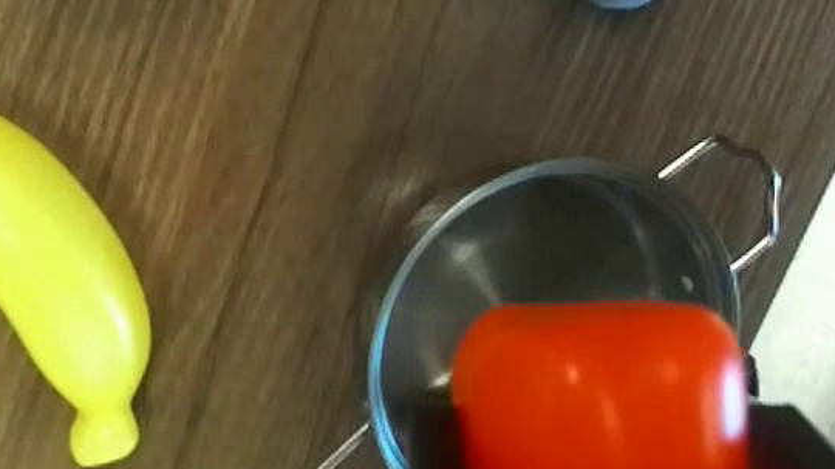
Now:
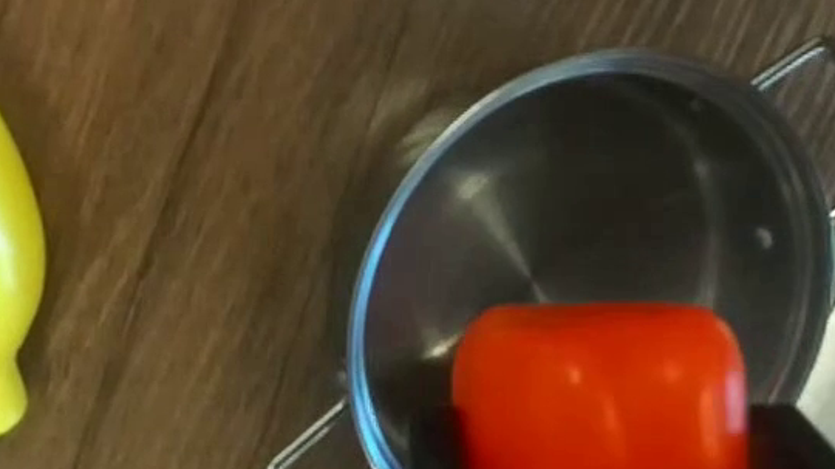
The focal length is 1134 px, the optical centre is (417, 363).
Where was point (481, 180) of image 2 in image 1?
[469, 249]
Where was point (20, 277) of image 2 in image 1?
[134, 345]
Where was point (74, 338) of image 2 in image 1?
[169, 385]
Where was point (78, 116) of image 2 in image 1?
[167, 226]
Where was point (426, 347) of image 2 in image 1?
[431, 378]
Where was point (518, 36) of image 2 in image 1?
[489, 143]
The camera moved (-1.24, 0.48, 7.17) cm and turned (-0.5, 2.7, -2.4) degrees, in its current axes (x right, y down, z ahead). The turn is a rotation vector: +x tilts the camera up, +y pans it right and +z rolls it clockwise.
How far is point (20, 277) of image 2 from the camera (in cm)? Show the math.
Match in image 1: (134, 345)
Lens distortion: small
With the camera's turn undone = (134, 345) rotated by (0.5, -2.7, 2.4) degrees = (78, 322)
Shift in x = 78 − 20 = 58 px
Pixels from centre = 78 − 417 = -339 px
Depth = (focal length × move right − pixels from centre × move ahead) ÷ shift = (1134 × (-1.24) − (-339) × 7.17) ÷ 58 = (-1406.16 − (-2430.63)) ÷ 58 = 1024.47 ÷ 58 = 17.7 cm
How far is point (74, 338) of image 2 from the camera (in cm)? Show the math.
Match in image 1: (169, 385)
Lens distortion: small
With the camera's turn undone = (169, 385) rotated by (0.5, -2.7, 2.4) degrees = (112, 364)
Shift in x = 112 − 74 = 38 px
Pixels from centre = 112 − 417 = -305 px
Depth = (focal length × move right − pixels from centre × move ahead) ÷ shift = (1134 × (-1.24) − (-305) × 7.17) ÷ 38 = (-1406.16 − (-2186.85)) ÷ 38 = 780.69 ÷ 38 = 20.5 cm
